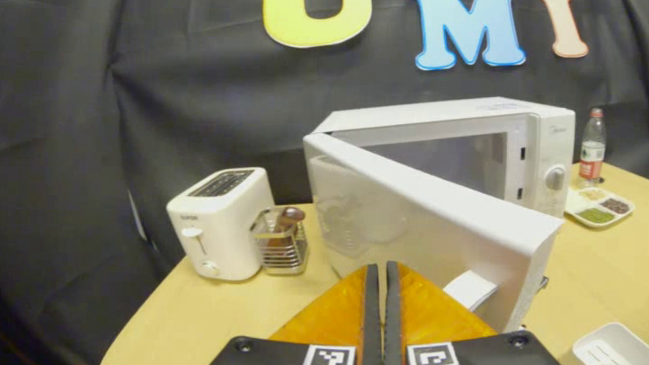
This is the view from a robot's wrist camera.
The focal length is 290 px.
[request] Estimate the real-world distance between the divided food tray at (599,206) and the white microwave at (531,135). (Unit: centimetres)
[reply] Approx. 33.3 centimetres.
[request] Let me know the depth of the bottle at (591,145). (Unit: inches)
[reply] Approx. 19.2 inches.
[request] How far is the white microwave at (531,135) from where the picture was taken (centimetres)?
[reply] Approx. 36.9 centimetres.
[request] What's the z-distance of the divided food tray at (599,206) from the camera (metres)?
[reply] Approx. 0.431 metres.
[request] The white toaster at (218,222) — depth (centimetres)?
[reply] Approx. 45.0 centimetres.
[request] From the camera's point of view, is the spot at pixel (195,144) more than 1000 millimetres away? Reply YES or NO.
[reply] NO.
